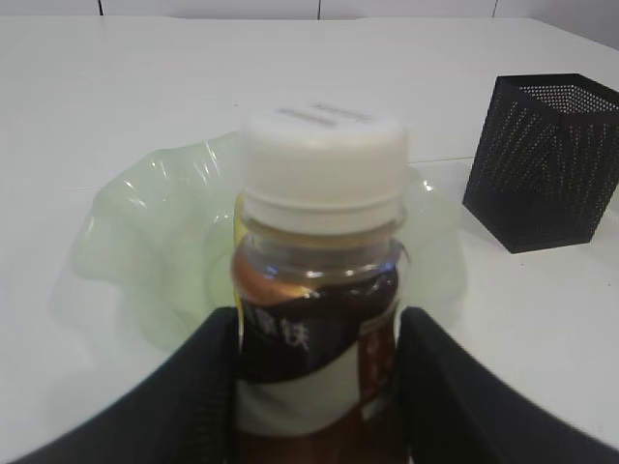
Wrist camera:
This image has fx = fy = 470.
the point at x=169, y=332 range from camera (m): 0.27
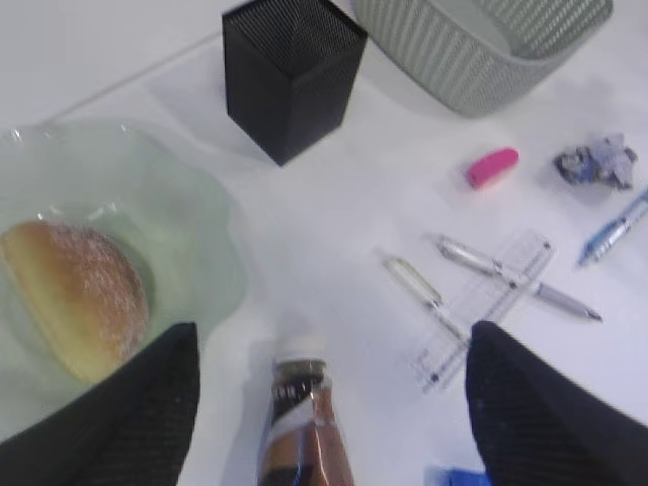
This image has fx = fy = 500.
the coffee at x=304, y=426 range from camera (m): 0.29
